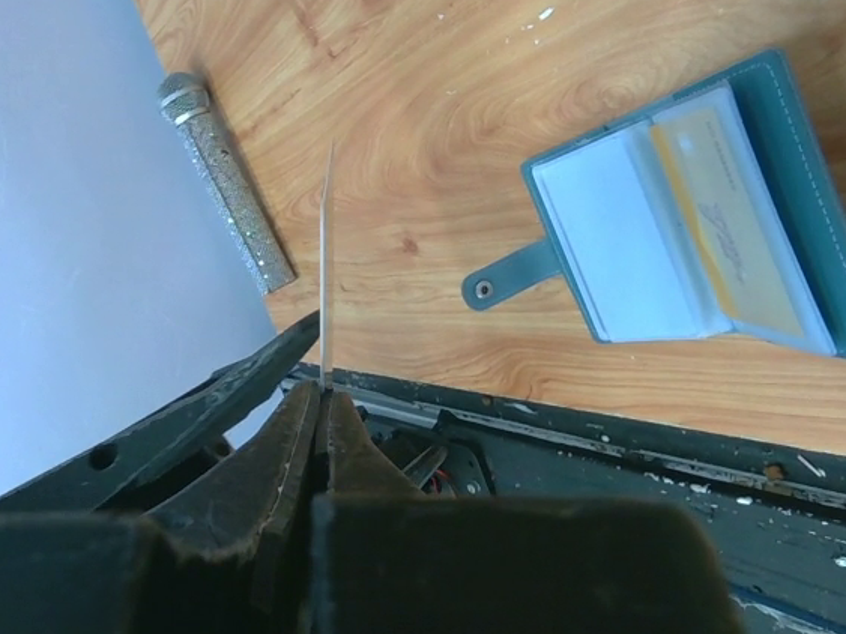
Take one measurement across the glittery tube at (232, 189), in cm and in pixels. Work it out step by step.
True size ≈ 23.0 cm
Edge pixels: (170, 75), (285, 284)
Size in pixels = √((285 − 170)² + (284 − 75)²) = 239 px
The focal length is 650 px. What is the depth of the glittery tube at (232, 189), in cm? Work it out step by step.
Distance = focal length × true size ÷ size in pixels = 650 × 23.0 ÷ 239 = 62.6 cm
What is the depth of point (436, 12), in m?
0.34
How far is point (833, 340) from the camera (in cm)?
20.9
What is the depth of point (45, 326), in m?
0.71
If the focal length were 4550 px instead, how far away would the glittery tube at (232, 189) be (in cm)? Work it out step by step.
Distance = focal length × true size ÷ size in pixels = 4550 × 23.0 ÷ 239 = 437.9 cm
